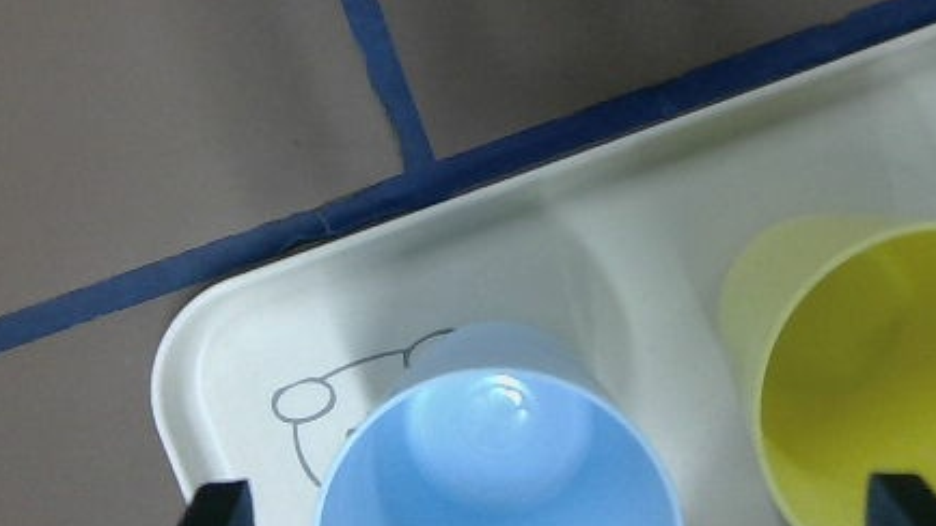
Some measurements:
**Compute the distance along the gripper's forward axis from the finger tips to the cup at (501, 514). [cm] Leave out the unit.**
11.9

